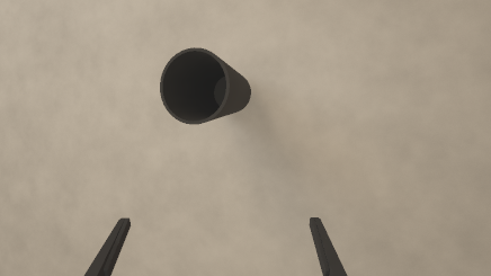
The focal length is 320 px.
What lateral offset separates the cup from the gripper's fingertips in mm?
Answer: left by 31 mm
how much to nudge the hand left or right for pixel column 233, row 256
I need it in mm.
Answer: right by 6 mm
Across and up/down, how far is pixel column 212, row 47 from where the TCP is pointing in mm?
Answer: left by 23 mm / up by 19 mm
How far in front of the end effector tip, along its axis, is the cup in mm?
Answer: approx. 225 mm
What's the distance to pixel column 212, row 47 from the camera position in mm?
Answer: approx. 404 mm
